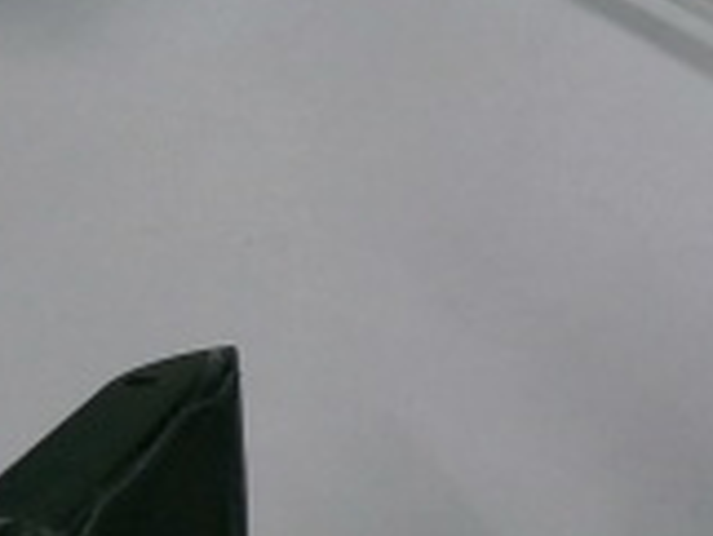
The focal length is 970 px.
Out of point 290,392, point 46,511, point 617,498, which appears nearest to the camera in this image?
point 46,511

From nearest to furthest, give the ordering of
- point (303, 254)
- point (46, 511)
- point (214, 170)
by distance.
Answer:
point (46, 511) → point (303, 254) → point (214, 170)

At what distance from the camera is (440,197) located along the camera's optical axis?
197mm

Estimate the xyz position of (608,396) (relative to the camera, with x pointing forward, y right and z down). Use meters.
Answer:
(0.154, 0.042, 0.021)

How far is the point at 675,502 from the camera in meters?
0.138

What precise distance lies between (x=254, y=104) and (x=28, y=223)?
5.6cm

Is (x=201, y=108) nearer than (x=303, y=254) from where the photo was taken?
No

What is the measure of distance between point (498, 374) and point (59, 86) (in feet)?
0.485

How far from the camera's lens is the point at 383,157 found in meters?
0.209

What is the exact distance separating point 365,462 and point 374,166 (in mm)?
74

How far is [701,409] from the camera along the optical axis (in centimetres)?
14.8

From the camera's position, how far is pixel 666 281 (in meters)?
0.168

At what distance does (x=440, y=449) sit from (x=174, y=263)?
0.073 m

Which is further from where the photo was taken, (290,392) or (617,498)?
(290,392)

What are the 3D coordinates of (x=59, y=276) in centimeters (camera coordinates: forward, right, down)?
(20.4, -5.8, 0.2)

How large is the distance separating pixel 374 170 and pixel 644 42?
0.071 meters

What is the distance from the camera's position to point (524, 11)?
0.239 metres

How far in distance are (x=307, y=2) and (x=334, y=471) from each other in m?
0.146

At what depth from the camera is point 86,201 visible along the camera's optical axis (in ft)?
0.721

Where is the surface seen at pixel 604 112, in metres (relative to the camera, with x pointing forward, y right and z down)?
(0.205, 0.054, -0.034)

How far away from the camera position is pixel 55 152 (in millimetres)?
236

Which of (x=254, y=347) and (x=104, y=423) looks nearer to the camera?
(x=104, y=423)

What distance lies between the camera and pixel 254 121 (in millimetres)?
228
